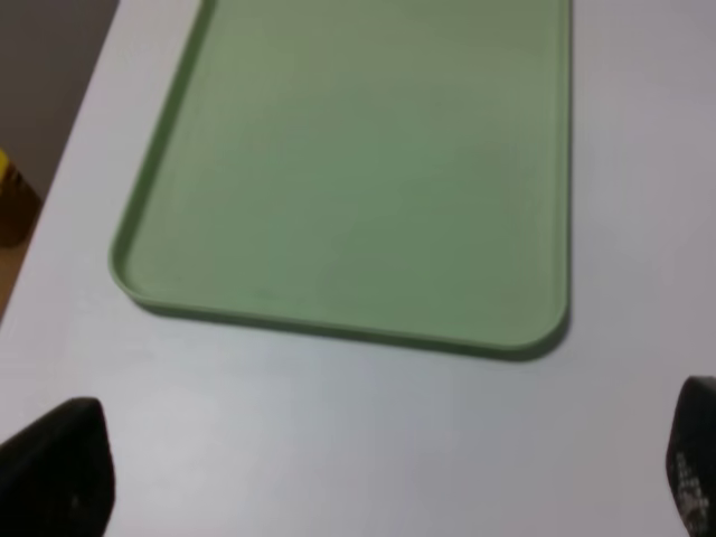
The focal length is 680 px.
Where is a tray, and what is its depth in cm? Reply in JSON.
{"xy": [358, 168], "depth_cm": 44.4}
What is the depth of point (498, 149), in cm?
44.8
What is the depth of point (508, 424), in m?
0.355
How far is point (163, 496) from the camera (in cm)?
34.5
